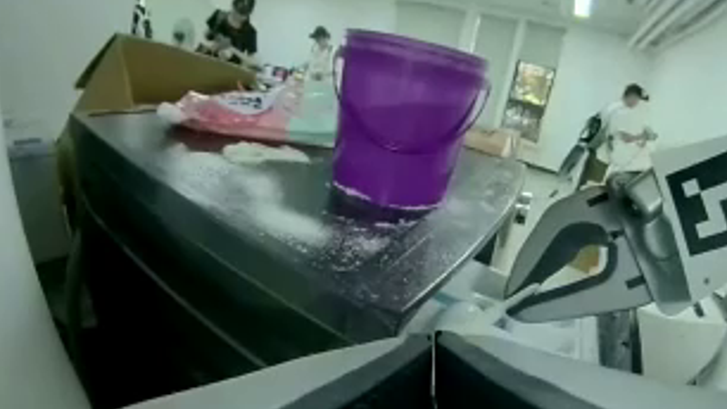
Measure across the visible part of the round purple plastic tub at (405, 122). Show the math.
Physical size ≈ 13.3 cm
Edge pixels: (337, 120), (467, 131)
Size in the image = √((467 - 337)² + (131 - 120)²) = 130 px
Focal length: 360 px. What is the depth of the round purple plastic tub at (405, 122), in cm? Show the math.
Distance from the camera = focal length × physical size / size in the image = 360 × 13.3 / 130 = 36.8 cm
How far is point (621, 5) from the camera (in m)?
3.989
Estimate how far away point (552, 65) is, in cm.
444.8
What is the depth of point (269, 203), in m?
0.300
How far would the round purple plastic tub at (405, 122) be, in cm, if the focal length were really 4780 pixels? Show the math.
Distance from the camera = focal length × physical size / size in the image = 4780 × 13.3 / 130 = 489.0 cm
